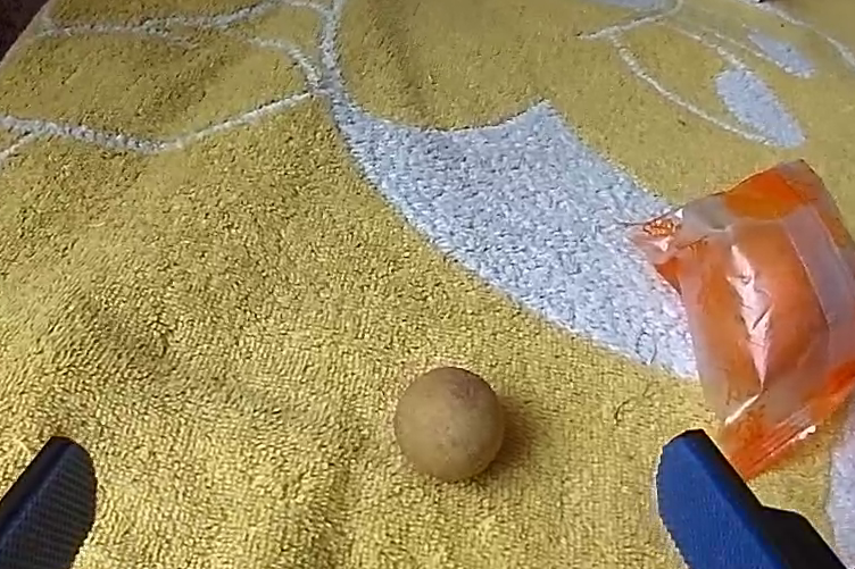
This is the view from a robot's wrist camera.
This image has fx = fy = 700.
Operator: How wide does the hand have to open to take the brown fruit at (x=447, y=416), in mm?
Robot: Approx. 26 mm.
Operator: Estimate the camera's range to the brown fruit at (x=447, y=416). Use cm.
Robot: Approx. 15.7 cm.
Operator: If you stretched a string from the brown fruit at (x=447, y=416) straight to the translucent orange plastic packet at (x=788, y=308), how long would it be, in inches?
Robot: Approx. 3.9 in.
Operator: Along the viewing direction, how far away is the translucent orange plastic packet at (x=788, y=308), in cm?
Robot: Approx. 16.6 cm.
